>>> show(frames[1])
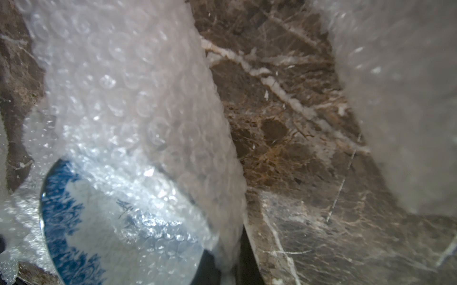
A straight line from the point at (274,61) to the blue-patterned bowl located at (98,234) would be 158mm long.
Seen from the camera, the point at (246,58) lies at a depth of 98mm.
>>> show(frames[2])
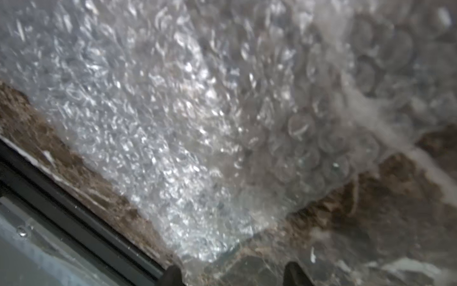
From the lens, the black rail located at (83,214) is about 152mm away.
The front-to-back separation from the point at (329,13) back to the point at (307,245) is 36mm.
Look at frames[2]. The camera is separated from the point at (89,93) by 104mm.
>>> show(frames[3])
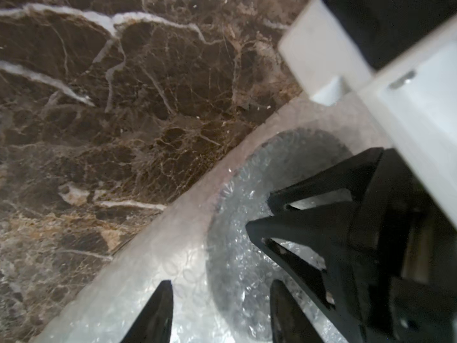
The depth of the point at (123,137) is 140mm.
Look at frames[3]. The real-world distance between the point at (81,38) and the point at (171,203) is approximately 112mm.
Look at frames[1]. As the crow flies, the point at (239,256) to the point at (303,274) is 91mm.
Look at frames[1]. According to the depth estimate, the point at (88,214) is 108mm from the camera.
